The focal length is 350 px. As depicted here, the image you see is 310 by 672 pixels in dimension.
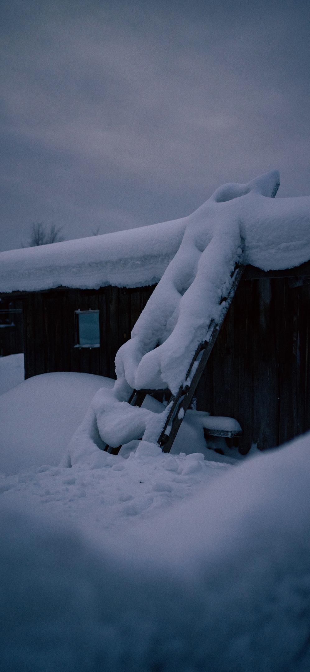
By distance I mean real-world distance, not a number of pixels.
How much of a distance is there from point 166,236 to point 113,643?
456cm

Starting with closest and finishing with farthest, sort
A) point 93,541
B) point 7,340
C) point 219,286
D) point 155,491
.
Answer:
point 93,541
point 155,491
point 219,286
point 7,340

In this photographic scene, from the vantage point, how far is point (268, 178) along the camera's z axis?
4617 millimetres

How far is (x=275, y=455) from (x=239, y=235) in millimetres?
3145

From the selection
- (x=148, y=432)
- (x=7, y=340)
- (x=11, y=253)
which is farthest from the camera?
(x=7, y=340)

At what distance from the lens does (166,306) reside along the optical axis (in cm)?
384

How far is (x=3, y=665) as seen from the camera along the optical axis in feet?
2.45

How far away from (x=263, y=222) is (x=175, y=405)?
7.54 ft

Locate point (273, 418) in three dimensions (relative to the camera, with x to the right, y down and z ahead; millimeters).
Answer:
(1611, 1124, 4719)

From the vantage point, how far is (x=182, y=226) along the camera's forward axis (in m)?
4.72

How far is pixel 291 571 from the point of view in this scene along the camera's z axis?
933 millimetres

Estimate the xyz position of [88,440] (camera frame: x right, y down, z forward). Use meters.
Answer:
(-0.62, 0.96, 3.22)

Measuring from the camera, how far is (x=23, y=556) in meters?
0.99

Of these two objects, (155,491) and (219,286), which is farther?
(219,286)

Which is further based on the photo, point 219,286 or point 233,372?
point 233,372

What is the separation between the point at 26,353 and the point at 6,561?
6.66m

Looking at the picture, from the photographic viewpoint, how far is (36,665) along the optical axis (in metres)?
0.76

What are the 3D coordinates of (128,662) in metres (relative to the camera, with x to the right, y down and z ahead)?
(-0.06, 0.76, 0.81)

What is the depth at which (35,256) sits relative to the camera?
634 cm

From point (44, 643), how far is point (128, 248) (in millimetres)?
4860

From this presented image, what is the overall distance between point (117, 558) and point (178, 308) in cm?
285

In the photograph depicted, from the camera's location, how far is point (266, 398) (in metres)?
4.78

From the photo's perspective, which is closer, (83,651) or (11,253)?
(83,651)
